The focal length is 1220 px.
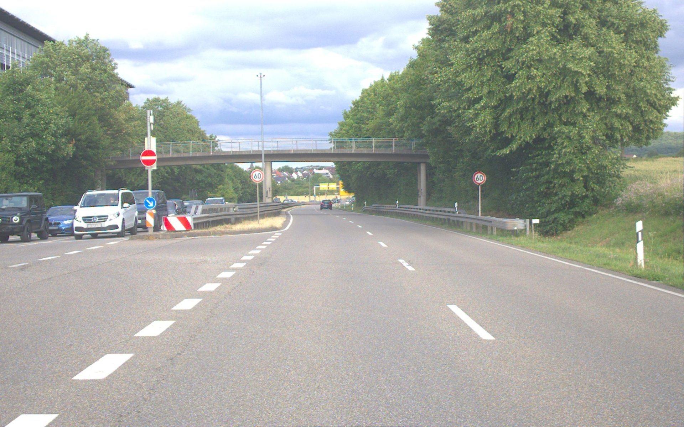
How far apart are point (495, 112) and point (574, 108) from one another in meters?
2.99

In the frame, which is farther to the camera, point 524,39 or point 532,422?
point 524,39

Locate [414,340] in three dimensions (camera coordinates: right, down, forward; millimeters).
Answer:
(788, 1373, 12840)

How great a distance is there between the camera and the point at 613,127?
153 ft

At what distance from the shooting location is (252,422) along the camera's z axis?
819 cm

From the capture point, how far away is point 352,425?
8025 mm

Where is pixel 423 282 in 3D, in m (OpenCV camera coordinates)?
(1.46, 1.28, 21.42)

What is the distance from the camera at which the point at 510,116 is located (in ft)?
159

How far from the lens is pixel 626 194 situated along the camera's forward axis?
1788 inches

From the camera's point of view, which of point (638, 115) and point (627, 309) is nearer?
point (627, 309)

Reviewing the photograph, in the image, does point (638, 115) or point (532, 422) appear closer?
point (532, 422)

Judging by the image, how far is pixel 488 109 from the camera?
154ft

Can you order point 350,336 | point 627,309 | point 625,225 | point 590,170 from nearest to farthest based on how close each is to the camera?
point 350,336 → point 627,309 → point 625,225 → point 590,170

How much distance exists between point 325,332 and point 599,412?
5.26 m

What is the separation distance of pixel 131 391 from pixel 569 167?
38954 millimetres

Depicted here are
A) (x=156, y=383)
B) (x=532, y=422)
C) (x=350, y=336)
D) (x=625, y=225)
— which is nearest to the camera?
(x=532, y=422)

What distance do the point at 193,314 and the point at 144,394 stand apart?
6150 millimetres

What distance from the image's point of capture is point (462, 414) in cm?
852

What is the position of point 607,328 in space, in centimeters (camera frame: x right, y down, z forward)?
(308, 137, 1406)

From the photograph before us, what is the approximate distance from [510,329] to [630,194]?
32.5 metres

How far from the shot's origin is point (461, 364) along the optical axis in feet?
36.2

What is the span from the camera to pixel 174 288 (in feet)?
65.7

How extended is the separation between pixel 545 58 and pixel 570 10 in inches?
81.4
